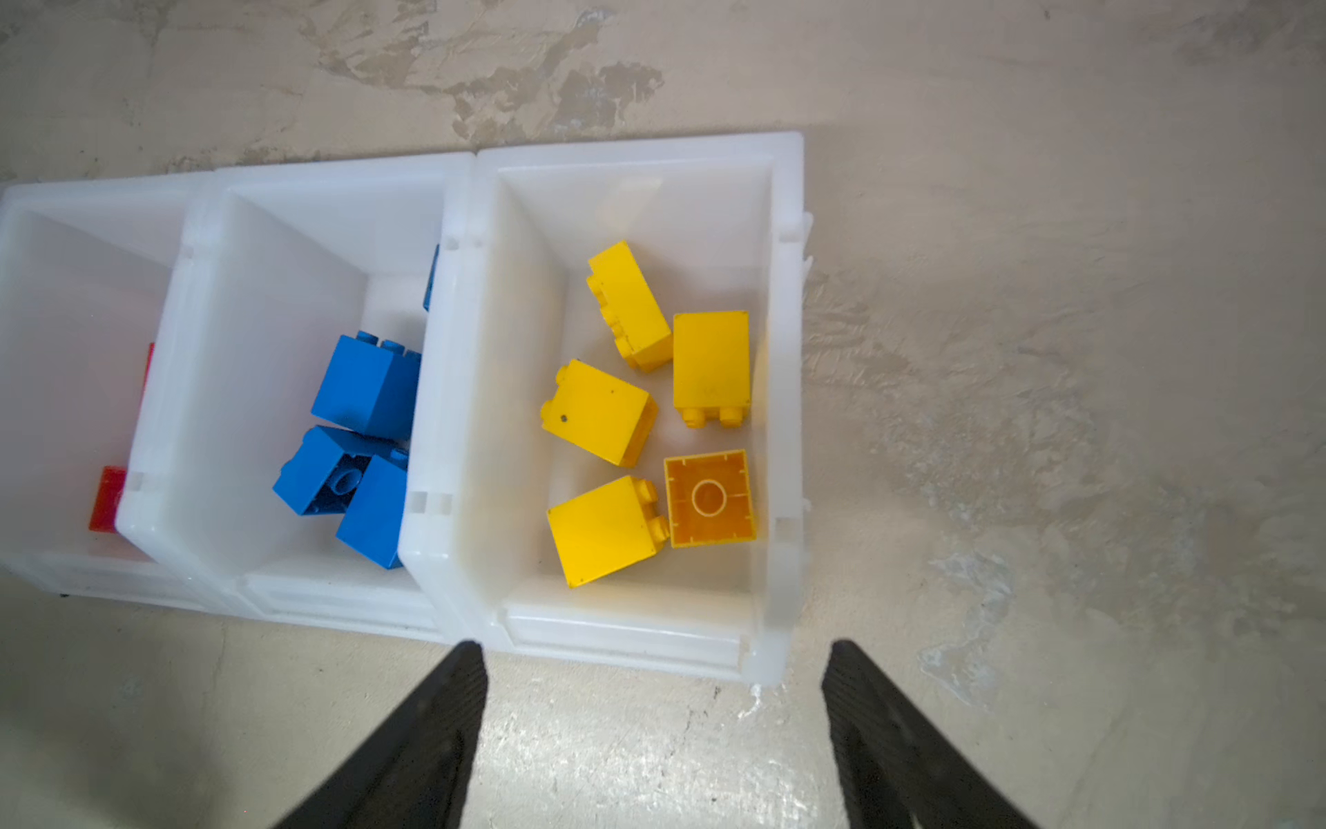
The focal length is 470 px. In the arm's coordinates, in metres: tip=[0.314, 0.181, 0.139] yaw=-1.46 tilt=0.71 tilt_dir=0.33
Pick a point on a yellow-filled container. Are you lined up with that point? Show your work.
Yellow-filled container: at (782, 359)
Spot straight below the gripper: (693, 599)
Error right in the picture ≈ 0.034 m
Error up in the picture ≈ 0.075 m
Picture right, in the arm's axes = (cos(yaw), sin(yaw)) = (cos(-1.46), sin(-1.46)) = (0.111, -0.994)
Picture up, in the arm's axes = (-sin(yaw), cos(yaw)) = (0.994, 0.111)
Move = error right × picture right + error up × picture up = 0.034 × (0.111, -0.994) + 0.075 × (0.994, 0.111) = (0.078, -0.025) m
Goal = tip + move = (0.314, 0.181) + (0.078, -0.025) = (0.392, 0.156) m
Distance to move = √(0.078² + (-0.025)²) = 0.082 m
Lined up (within 0.02 m)? 0.082 ≥ 0.02, so no
